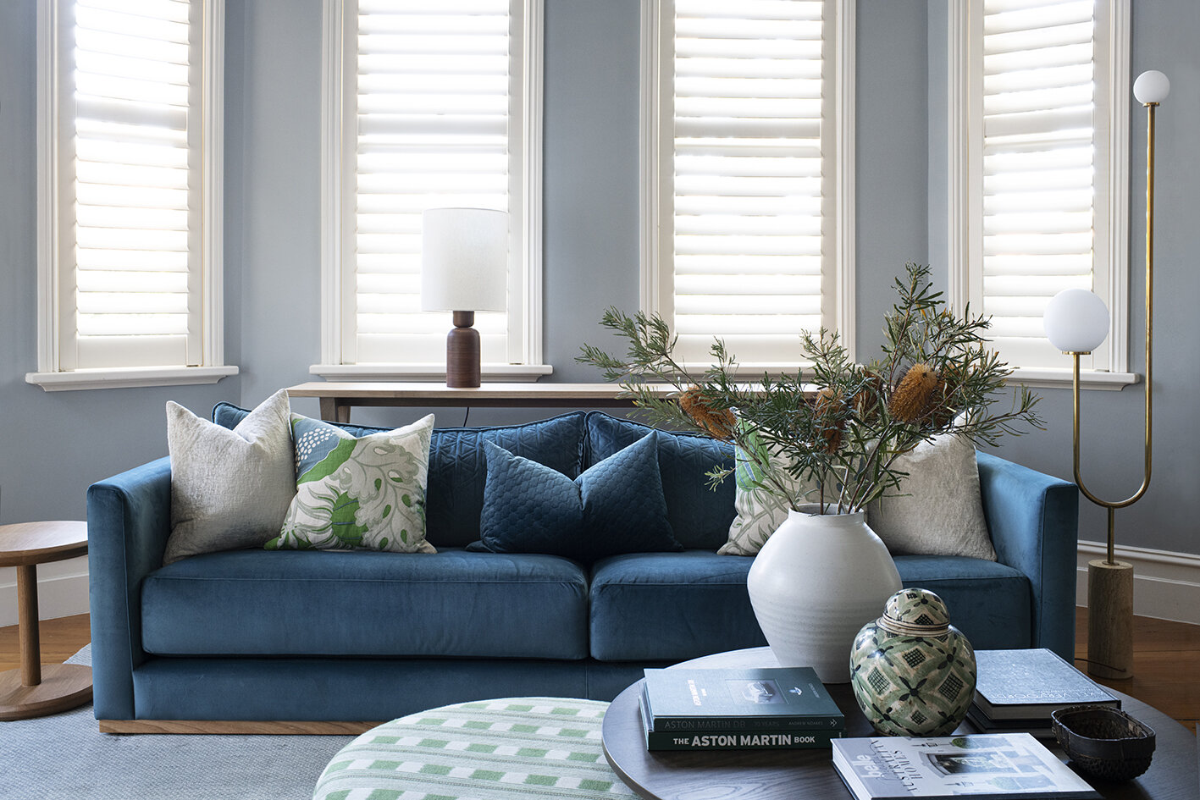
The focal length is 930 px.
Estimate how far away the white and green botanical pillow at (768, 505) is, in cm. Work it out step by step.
Edges: (739, 446), (739, 556)
Physical span ~ 30.7 cm
Span in pixels = 556 - 446 = 110 px
Depth = focal length * physical span / span in pixels = 930 * 30.7 / 110 = 259.6 cm
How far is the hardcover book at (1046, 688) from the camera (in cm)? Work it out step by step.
Edges: (974, 702), (1118, 699)
Physical span ~ 21.4 cm
Span in pixels = sqrt((1118 - 974)**2 + (702 - 699)**2) = 144 px
Depth = focal length * physical span / span in pixels = 930 * 21.4 / 144 = 138.2 cm
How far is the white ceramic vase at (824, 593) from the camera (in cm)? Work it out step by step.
Edges: (863, 513), (777, 660)
Physical span ~ 26.6 cm
Span in pixels = sqrt((863 - 777)**2 + (660 - 513)**2) = 170 px
Depth = focal length * physical span / span in pixels = 930 * 26.6 / 170 = 145.5 cm
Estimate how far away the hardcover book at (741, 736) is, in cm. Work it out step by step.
Edges: (641, 700), (844, 735)
Physical span ~ 28.0 cm
Span in pixels = sqrt((844 - 641)**2 + (735 - 700)**2) = 206 px
Depth = focal length * physical span / span in pixels = 930 * 28.0 / 206 = 126.4 cm
